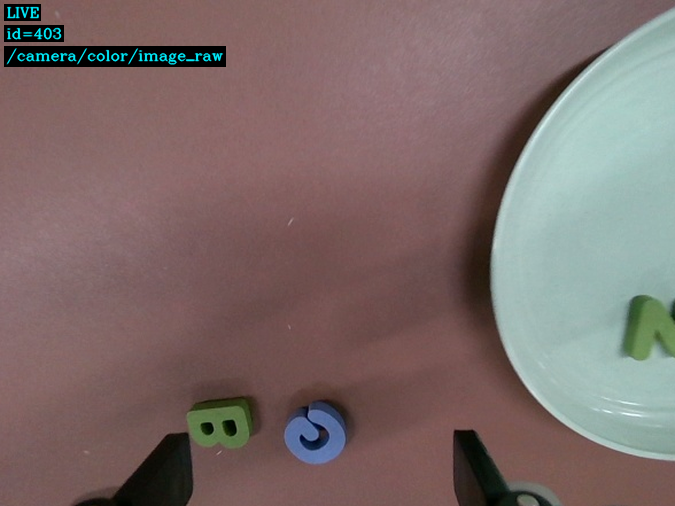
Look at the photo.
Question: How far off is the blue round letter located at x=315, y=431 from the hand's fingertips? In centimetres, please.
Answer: 6.8

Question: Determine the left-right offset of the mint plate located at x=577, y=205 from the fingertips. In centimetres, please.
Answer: right by 11.3

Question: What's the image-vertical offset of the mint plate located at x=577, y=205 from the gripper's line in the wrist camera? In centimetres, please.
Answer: up by 8.7

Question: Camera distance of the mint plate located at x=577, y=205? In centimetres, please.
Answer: 19.8

